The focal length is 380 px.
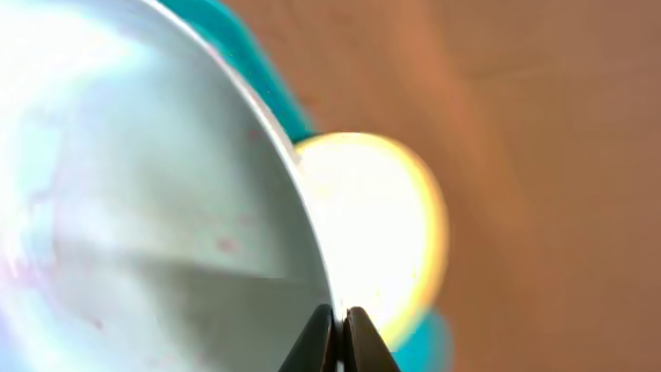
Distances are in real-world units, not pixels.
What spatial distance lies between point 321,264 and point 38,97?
0.11 m

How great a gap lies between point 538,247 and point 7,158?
55.5 cm

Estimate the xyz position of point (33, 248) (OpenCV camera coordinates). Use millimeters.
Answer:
(-104, 22, 133)

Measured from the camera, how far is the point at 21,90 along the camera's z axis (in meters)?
0.12

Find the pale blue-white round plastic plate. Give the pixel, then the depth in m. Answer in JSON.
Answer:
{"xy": [122, 213], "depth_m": 0.125}

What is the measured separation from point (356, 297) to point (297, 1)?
0.24 meters

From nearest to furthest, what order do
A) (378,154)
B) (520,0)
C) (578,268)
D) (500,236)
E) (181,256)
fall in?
(181,256)
(378,154)
(520,0)
(500,236)
(578,268)

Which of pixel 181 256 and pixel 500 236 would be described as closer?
pixel 181 256

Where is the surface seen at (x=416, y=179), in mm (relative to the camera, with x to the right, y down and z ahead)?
(73, -6, 317)

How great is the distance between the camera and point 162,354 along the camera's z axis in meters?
0.13

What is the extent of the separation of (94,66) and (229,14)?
0.15 meters

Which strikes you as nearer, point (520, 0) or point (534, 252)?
point (520, 0)

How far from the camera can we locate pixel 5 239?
13.4 cm

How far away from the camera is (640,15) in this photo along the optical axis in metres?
0.31

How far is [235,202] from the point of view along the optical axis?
4.44 inches

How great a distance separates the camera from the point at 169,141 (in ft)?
0.38

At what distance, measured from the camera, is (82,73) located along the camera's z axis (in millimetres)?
119

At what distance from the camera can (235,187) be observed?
4.41 inches
